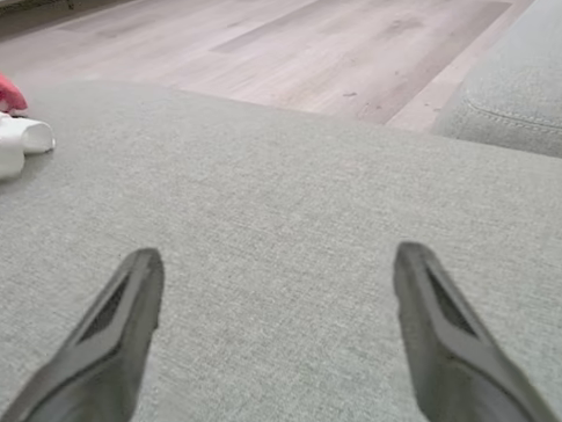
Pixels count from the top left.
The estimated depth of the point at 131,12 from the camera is 2.35m.
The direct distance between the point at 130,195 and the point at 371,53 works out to 1.54m.
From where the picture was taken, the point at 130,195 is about 0.31m away.
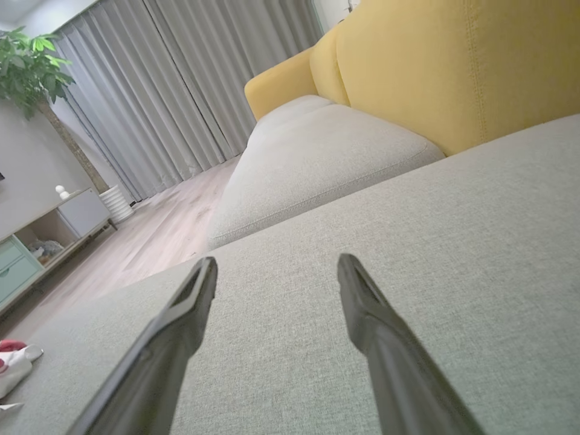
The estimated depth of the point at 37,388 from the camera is 0.32m.
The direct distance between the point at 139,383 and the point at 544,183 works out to 0.36m.
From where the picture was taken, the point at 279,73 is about 2.71m away.
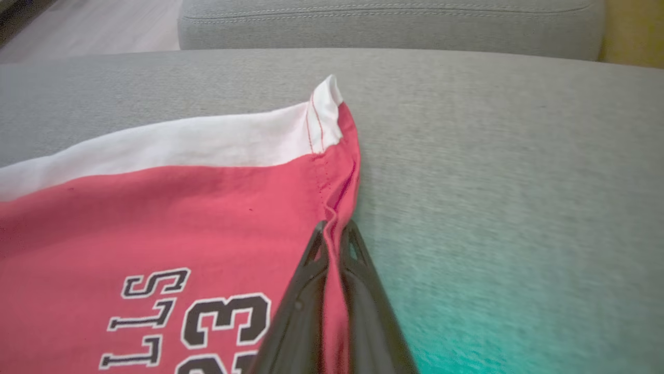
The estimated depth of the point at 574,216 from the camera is 0.10m.
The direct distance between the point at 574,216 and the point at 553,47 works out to 0.27m.
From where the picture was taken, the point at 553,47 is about 0.26m away.
